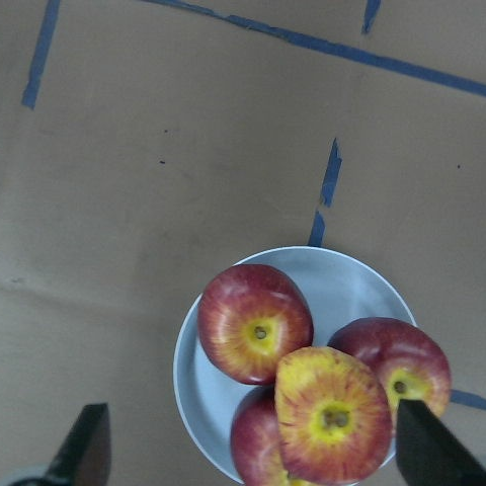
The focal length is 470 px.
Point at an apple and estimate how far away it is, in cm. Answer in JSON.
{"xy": [255, 318], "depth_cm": 28.6}
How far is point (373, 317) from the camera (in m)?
0.324
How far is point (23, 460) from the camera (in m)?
0.353
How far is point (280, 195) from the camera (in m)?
0.356
